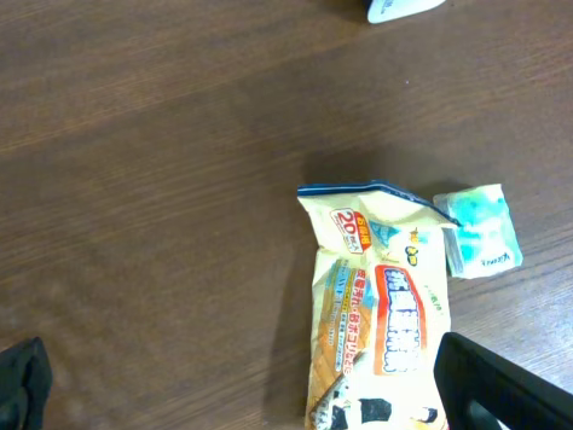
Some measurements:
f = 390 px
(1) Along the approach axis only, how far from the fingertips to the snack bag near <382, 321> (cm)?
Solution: around 15.9 centimeters
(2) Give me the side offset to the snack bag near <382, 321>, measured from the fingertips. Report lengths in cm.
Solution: right: 10.3 centimeters
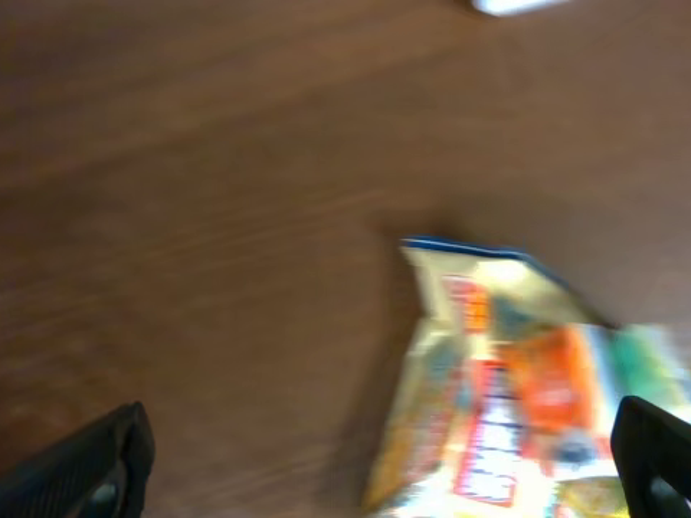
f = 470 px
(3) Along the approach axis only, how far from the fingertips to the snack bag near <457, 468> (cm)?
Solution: around 12.2 centimeters
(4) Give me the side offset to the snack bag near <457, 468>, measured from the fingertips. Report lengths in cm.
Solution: right: 4.2 centimeters
